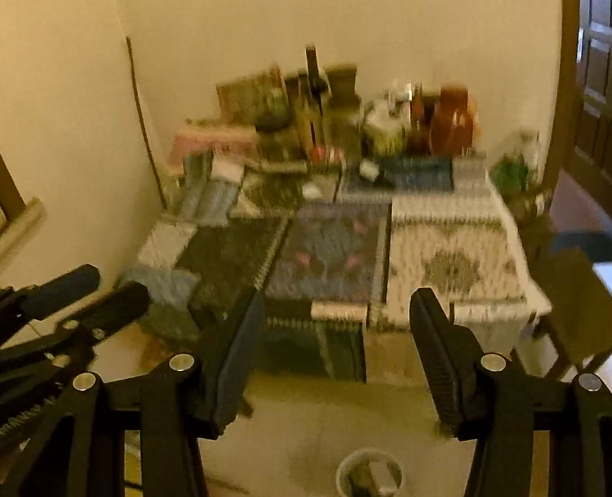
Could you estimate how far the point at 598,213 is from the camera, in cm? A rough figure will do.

Its depth is about 148 centimetres.

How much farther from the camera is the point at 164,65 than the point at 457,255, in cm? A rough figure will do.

by 51 centimetres

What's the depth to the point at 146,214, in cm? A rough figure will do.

That's 129 centimetres.

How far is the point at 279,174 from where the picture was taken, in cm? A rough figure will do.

Around 82 centimetres.

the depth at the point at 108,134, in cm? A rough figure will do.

It's about 105 centimetres away.

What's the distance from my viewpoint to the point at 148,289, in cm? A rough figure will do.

I'd estimate 61 centimetres.

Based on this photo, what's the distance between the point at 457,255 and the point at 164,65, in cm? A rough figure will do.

Around 116 centimetres.

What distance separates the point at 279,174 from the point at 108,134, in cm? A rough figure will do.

73 centimetres

